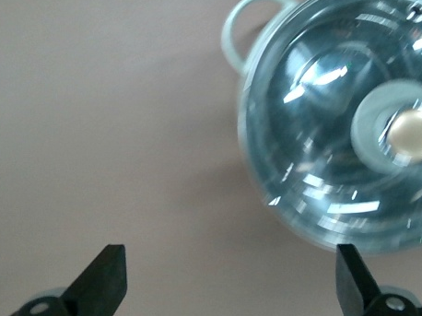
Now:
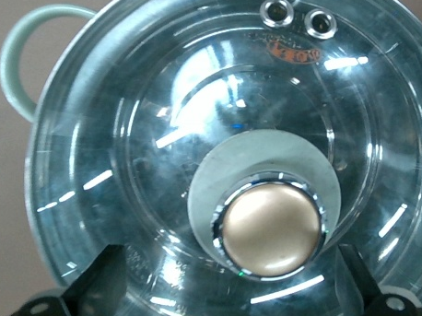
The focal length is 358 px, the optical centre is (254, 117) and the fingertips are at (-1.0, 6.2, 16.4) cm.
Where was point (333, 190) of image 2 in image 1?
out of view
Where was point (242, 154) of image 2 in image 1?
[391, 94]
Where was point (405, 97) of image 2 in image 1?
out of view
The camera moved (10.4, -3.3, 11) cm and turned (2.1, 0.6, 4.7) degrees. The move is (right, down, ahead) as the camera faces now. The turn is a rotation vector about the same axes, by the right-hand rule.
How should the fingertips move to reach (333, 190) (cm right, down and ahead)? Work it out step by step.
In image 1: out of view, so can't triangulate
Depth ≈ 16.0 cm
Right of the camera = (x − centre x) × depth / focal length = (333 − 254) × 16.0 / 358 = 3.5 cm
Down from the camera = (y − centre y) × depth / focal length = (190 − 117) × 16.0 / 358 = 3.3 cm
From the fingertips = (right, down, depth) − fingertips = (3.5, 3.3, 16.0) − (-1.0, 6.2, 16.4) = (4.5, -2.9, -0.4) cm
Between the fingers? no
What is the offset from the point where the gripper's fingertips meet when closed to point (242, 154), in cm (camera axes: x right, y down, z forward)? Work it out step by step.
In image 1: (391, 94)
Lens distortion: small
Corrected for the turn = (391, 94) rotated by (-2.1, -0.6, -4.7) degrees = (385, 96)
Disparity in x = 385 − 242 = 143 px
Pixels from centre = 385 − 254 = 131 px
Depth = (focal length × move right − pixels from centre × move ahead) / disparity = (358 × 10.4 − 131 × 11) / 143 = (3723.2 − 1441) / 143 = 2282.2 / 143 = 16.0 cm
Right of the camera = (x − centre x) × depth / focal length = (242 − 254) × 16.0 / 358 = -0.5 cm
Down from the camera = (y − centre y) × depth / focal length = (154 − 117) × 16.0 / 358 = 1.7 cm
From the fingertips = (right, down, depth) − fingertips = (-0.5, 1.7, 16.0) − (-1.0, 6.2, 16.4) = (0.5, -4.5, -0.4) cm
Between the fingers? no
